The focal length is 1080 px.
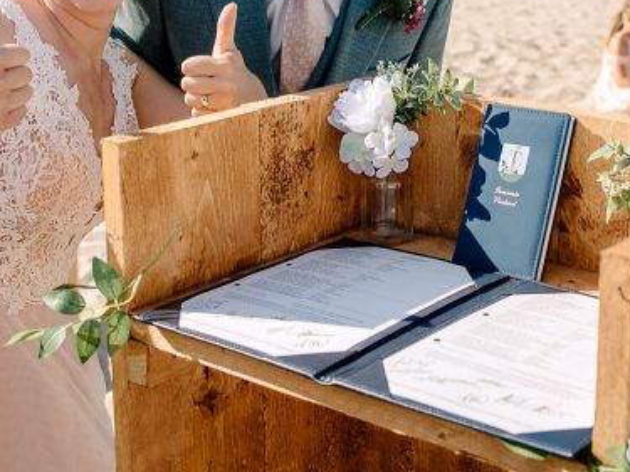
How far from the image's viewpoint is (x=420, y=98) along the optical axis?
1.97m

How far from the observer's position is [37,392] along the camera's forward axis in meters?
2.35

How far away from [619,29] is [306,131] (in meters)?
5.59

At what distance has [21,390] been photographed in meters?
2.34

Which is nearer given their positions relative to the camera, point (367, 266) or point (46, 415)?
point (367, 266)

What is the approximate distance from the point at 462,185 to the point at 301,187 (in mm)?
300

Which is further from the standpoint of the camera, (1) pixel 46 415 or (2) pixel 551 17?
(2) pixel 551 17

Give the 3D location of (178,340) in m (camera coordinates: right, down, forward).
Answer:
(-0.20, 0.15, 1.67)

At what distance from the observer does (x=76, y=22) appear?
2.23m

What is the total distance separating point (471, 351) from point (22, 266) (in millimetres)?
1092

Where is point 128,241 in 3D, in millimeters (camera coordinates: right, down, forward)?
(-277, 4, 1698)

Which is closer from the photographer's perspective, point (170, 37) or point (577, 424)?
point (577, 424)

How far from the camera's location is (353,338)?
1.58 metres

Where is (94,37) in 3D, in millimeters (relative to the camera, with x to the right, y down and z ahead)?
(-449, -411, 2274)

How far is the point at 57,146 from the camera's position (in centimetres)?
217

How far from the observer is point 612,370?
1.24m

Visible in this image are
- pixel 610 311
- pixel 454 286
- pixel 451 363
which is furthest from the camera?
pixel 454 286

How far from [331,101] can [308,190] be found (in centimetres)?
17

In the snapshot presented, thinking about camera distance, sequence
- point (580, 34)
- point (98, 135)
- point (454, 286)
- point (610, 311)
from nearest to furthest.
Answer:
point (610, 311) < point (454, 286) < point (98, 135) < point (580, 34)

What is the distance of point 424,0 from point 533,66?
8.05m

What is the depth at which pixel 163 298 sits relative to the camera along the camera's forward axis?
179cm

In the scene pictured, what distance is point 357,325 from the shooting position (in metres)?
1.63

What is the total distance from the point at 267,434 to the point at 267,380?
22.4 inches
